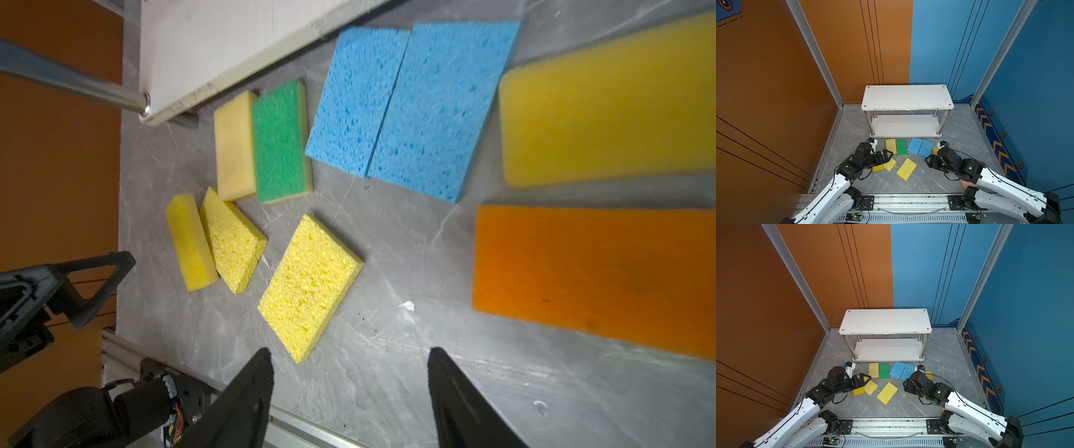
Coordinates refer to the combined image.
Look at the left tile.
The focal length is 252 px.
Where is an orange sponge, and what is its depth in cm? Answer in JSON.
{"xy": [593, 271], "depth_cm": 14.1}
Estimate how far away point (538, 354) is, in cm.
16.8
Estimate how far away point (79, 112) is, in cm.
52.6
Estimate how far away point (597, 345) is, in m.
0.154
